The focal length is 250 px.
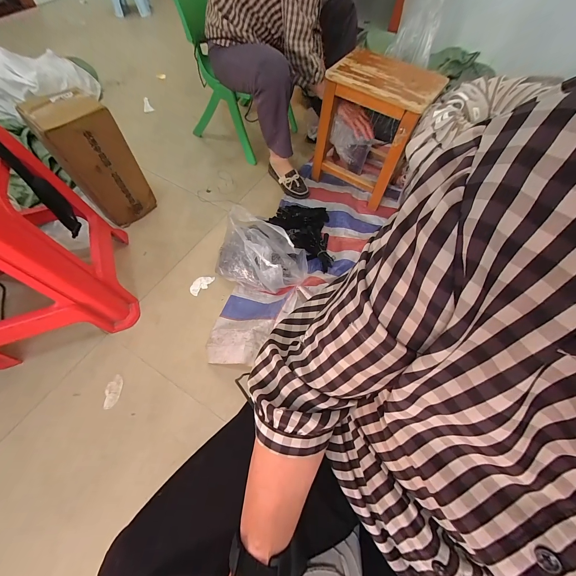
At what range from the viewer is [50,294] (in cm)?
60.8

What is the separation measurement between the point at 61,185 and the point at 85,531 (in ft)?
2.74

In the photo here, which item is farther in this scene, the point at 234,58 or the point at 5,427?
the point at 234,58

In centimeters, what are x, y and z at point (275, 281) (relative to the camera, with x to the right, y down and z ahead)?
(-3.8, -1.9, 76.4)

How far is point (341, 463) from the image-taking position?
28.8 centimetres

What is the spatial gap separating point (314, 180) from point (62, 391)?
45.15 inches

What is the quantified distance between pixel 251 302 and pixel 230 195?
54.1cm

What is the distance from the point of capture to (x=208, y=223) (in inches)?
40.57

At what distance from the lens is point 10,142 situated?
0.56 metres

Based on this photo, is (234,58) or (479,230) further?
(234,58)

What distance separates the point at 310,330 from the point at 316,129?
976 mm

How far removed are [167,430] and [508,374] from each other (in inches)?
30.00

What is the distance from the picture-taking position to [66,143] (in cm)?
70.4

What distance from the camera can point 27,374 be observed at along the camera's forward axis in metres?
0.73

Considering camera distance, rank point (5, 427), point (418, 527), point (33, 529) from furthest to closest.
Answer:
1. point (5, 427)
2. point (33, 529)
3. point (418, 527)

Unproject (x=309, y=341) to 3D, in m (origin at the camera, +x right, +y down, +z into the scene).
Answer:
(0.022, 0.056, 0.263)

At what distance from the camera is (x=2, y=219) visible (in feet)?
1.56

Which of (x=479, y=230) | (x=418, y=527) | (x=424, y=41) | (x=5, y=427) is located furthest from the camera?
(x=424, y=41)

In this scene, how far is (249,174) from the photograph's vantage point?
3.762ft

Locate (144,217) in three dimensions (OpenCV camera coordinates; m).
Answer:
(-0.565, -0.279, 1.002)

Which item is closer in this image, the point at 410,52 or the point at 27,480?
the point at 27,480

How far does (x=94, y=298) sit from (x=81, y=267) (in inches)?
3.59

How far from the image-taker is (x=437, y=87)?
74.7cm
